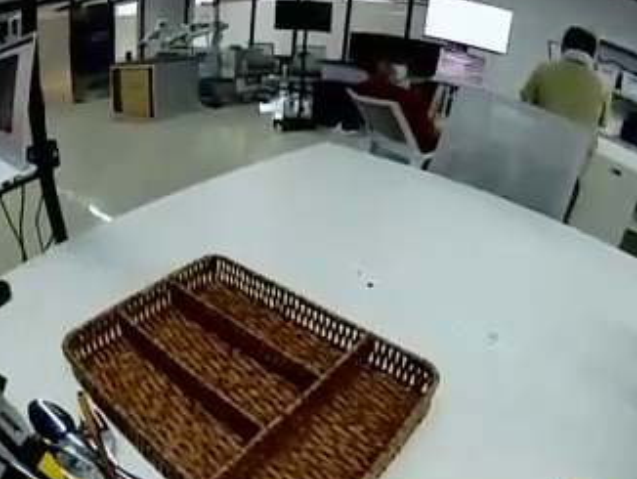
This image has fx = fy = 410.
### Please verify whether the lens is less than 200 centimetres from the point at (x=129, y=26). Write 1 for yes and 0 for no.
0

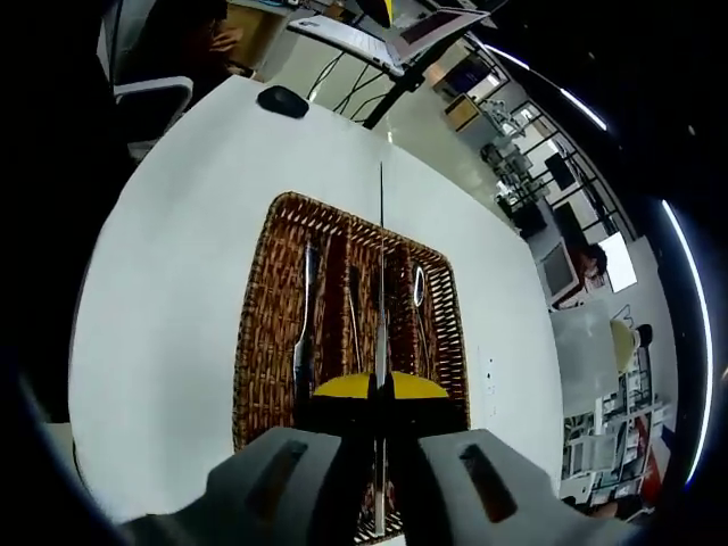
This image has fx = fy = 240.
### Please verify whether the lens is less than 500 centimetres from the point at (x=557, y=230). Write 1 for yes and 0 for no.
1

